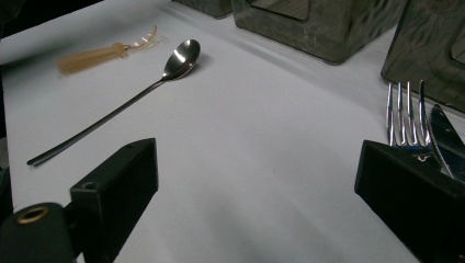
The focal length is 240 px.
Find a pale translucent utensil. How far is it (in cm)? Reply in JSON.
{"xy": [72, 63], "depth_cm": 28.5}
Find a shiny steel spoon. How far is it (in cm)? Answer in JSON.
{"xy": [181, 60], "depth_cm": 23.8}
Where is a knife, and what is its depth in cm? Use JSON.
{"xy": [450, 146], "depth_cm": 13.6}
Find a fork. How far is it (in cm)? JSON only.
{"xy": [409, 138], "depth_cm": 14.7}
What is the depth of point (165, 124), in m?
0.200
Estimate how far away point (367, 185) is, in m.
0.085
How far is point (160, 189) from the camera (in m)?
0.159
